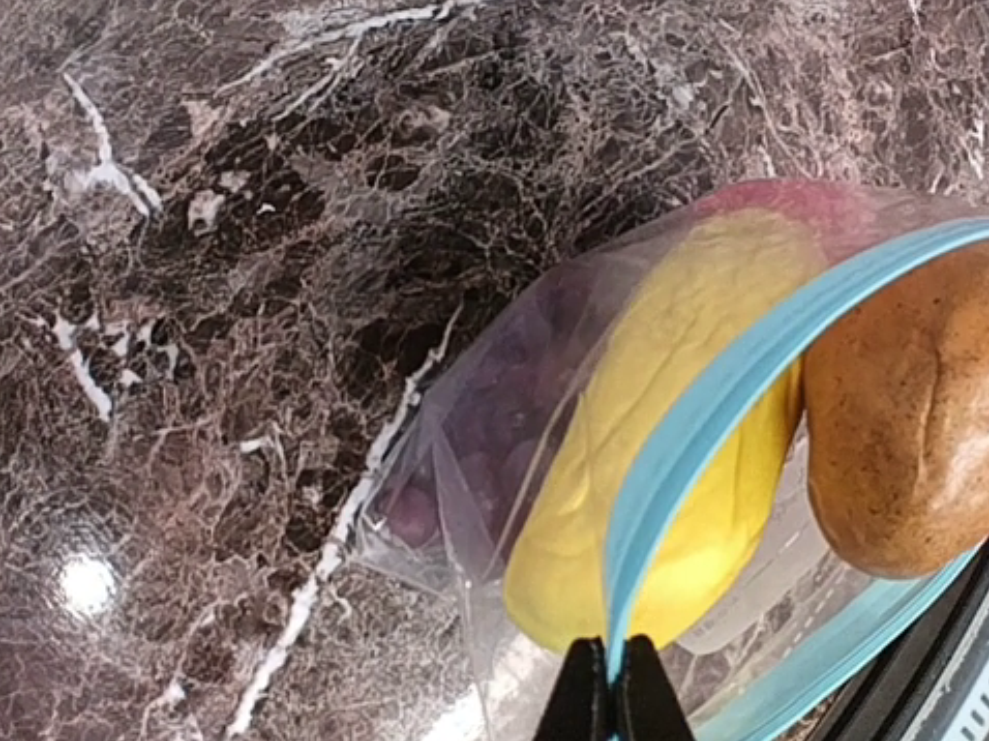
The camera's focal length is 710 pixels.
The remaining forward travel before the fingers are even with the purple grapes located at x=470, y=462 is 0.132 m.
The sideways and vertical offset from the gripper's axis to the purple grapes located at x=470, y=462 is 0.047 m left and 0.066 m down.
